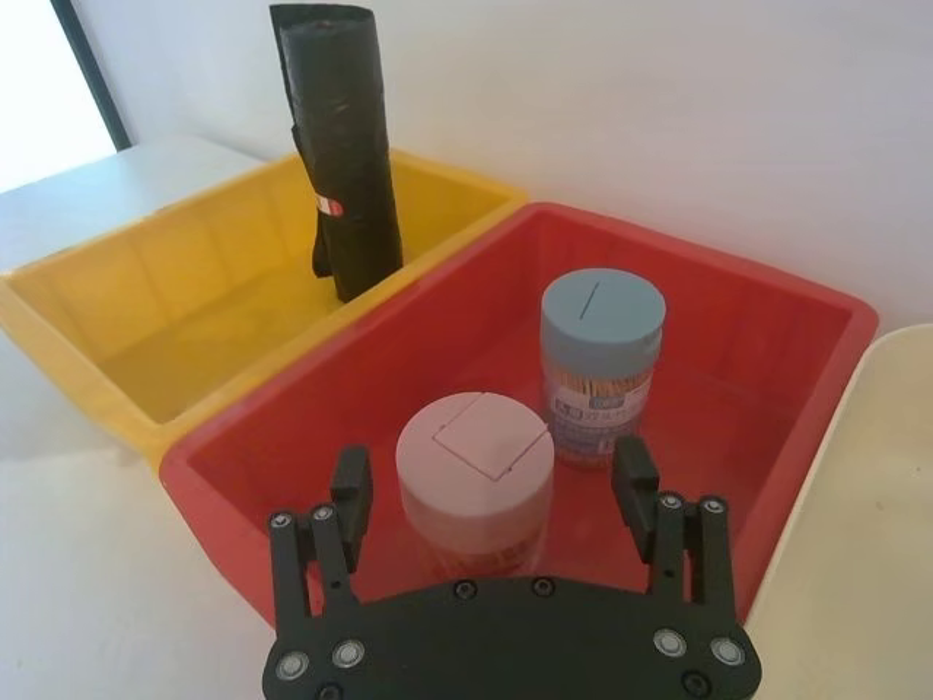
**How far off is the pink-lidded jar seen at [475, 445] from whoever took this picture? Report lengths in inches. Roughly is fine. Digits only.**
7

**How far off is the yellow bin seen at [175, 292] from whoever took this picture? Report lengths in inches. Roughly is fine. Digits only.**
14

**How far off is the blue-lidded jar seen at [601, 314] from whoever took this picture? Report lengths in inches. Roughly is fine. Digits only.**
9

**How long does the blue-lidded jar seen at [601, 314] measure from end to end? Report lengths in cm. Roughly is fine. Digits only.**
8

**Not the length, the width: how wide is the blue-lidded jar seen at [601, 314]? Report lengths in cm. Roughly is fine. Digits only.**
4

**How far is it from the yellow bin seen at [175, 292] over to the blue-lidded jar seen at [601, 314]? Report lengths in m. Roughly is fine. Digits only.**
0.28

